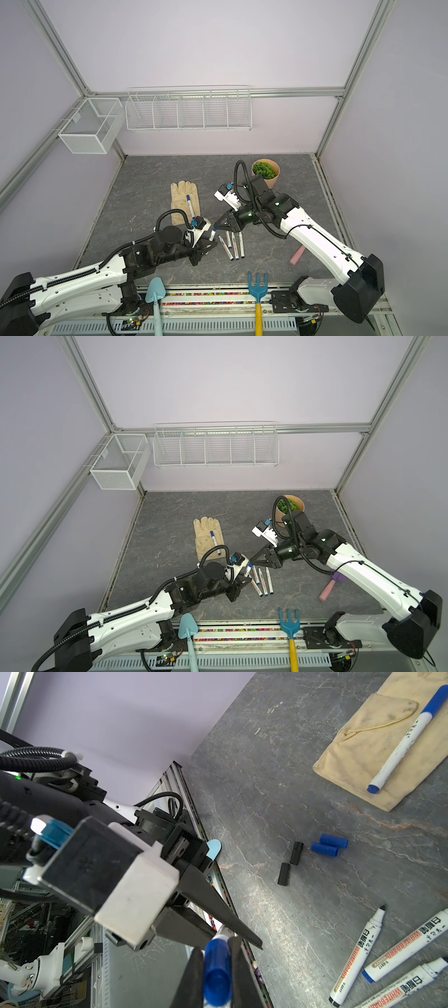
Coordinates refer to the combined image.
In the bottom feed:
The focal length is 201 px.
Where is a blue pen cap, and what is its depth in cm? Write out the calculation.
Position in the image: (215, 978)
Edge pixels: (203, 972), (231, 972)
Size in pixels = 231 - 203 = 28 px
Real size ~ 1.0 cm
Depth = focal length * real size / size in pixels = 201 * 1.0 / 28 = 7.2 cm
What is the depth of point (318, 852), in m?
0.305
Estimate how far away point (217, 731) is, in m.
0.566
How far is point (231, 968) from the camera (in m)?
0.077
